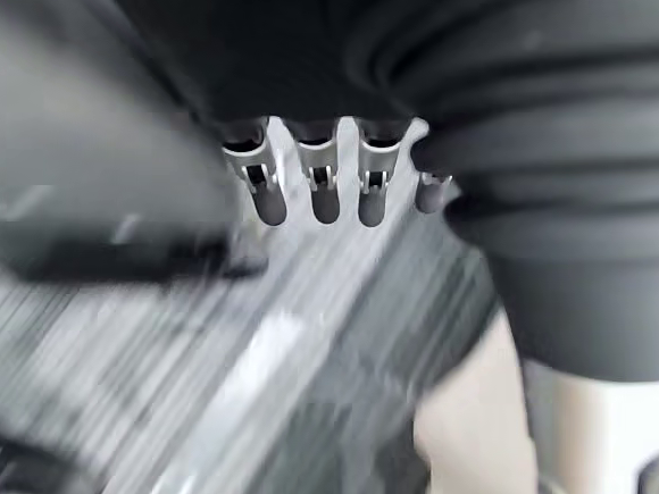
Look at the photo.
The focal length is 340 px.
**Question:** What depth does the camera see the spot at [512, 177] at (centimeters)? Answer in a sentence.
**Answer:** The spot at [512, 177] sits about 5.4cm away.

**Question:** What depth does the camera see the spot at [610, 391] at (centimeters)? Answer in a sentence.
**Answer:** The spot at [610, 391] sits about 5.8cm away.

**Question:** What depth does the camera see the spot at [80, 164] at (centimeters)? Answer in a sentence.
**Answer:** The spot at [80, 164] sits about 19.0cm away.

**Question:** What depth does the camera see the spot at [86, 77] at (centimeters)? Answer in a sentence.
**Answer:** The spot at [86, 77] sits about 17.3cm away.

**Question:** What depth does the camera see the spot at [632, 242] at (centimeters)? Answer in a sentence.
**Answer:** The spot at [632, 242] sits about 4.8cm away.

